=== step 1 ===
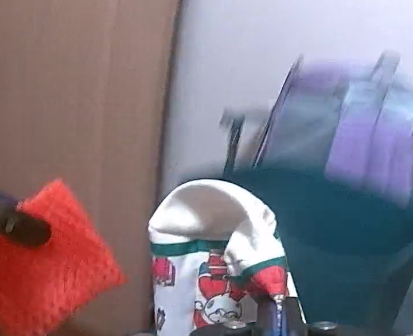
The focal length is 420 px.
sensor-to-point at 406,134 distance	0.492 m
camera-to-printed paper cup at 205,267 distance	0.158 m
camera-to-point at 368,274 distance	0.272 m
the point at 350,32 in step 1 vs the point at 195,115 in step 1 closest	The point at 350,32 in step 1
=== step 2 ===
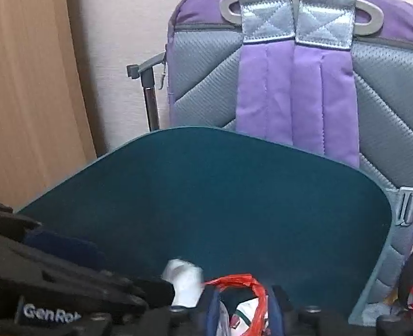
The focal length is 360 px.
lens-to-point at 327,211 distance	0.275 m
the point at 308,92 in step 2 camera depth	0.303 m
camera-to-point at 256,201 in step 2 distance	0.323 m
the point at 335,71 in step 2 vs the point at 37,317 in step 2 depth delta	0.183 m
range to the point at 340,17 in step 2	0.272 m
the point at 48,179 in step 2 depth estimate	0.800 m
